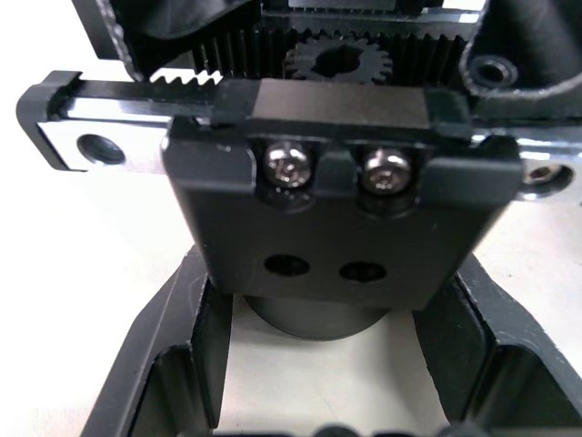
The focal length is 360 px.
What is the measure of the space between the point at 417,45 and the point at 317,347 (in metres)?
0.070

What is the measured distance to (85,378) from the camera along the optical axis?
8.5cm

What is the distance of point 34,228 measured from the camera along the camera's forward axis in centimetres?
10.8

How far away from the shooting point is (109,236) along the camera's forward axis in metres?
0.106

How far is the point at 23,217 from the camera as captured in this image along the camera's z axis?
0.110m

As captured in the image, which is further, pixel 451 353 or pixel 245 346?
pixel 245 346

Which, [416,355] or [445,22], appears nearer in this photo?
[445,22]

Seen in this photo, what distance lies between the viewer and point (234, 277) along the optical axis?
61mm

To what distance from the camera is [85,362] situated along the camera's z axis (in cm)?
8.7

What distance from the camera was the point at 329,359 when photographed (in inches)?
3.47

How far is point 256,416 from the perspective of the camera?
0.082 m

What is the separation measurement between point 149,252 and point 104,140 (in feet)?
0.165

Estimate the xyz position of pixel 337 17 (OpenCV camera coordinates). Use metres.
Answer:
(0.009, -0.035, 0.063)

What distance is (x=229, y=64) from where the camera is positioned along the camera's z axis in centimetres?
6.6

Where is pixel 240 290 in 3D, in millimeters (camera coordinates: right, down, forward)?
(-9, 13, 65)

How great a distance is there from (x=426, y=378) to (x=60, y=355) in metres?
0.090

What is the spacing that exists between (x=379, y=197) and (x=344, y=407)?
2.28 inches

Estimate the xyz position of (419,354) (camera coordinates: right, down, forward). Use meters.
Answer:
(0.032, 0.034, 0.088)

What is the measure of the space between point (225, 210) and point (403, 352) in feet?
0.210

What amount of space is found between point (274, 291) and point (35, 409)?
2.59 inches

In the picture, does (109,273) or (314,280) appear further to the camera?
(109,273)
